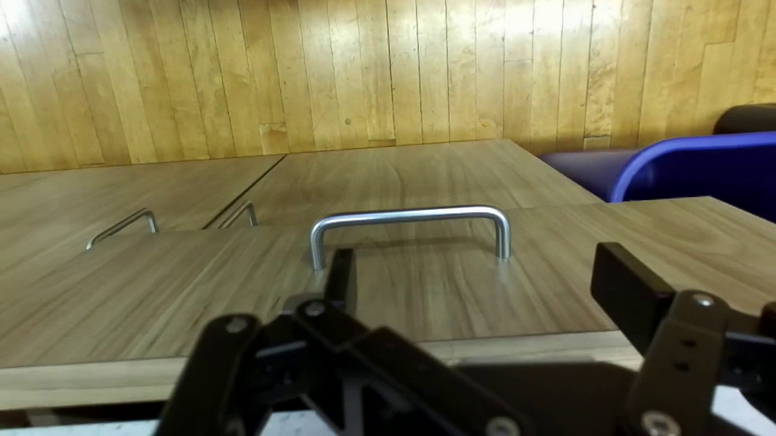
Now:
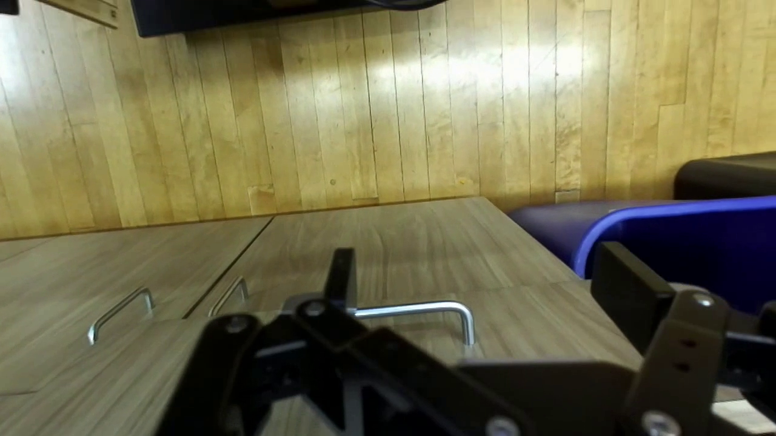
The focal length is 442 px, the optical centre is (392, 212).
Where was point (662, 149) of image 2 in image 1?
[704, 93]
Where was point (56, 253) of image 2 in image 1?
[62, 184]
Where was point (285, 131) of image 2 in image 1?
[298, 65]
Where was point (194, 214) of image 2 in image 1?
[204, 152]
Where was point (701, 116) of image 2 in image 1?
[751, 57]
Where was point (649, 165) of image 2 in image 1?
[688, 110]
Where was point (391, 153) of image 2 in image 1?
[410, 91]
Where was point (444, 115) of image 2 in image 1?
[468, 50]
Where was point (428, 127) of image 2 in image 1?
[450, 64]
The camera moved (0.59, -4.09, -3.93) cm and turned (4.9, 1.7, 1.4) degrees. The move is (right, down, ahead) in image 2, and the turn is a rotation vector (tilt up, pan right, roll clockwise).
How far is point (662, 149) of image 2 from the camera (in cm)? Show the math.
Same point in image 1: (704, 93)
Lens distortion: small
Without the rotation = (704, 93) rotated by (-4.9, -1.7, -1.4) degrees = (677, 128)
Parallax in y = 128 - 149 = -21 px
Pixels from centre = 128 - 212 = -84 px
Depth = (focal length * move down - pixels from centre * move ahead) / parallax = (442 * (-4.09) - (-84) * (-3.93)) / (-21) = (-1807.78 - 330.12) / (-21) = -2137.9 / (-21) = 101.8 cm
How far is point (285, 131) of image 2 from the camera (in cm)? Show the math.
Same point in image 1: (298, 65)
Lens distortion: small
Without the rotation = (298, 65) rotated by (-4.9, -1.7, -1.4) degrees = (284, 108)
Parallax in y = 108 - 131 = -23 px
Pixels from centre = 108 - 212 = -104 px
Depth = (focal length * move down - pixels from centre * move ahead) / parallax = (442 * (-4.09) - (-104) * (-3.93)) / (-23) = (-1807.78 - 408.72) / (-23) = -2216.5 / (-23) = 96.4 cm
